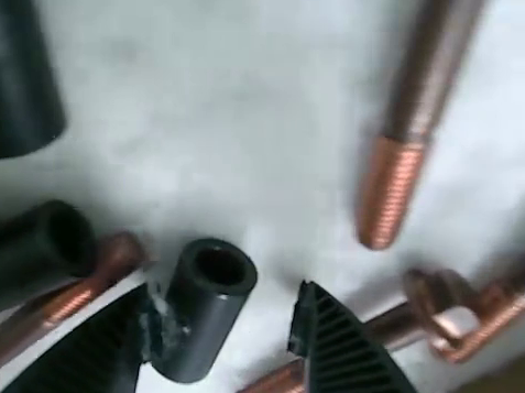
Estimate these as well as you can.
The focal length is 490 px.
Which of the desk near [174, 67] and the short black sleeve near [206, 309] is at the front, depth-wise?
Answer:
the desk
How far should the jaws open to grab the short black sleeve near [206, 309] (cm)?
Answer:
1.9 centimeters
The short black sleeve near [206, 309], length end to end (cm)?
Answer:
4.2 centimeters
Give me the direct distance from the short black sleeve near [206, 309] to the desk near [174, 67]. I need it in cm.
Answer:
5.7 centimeters
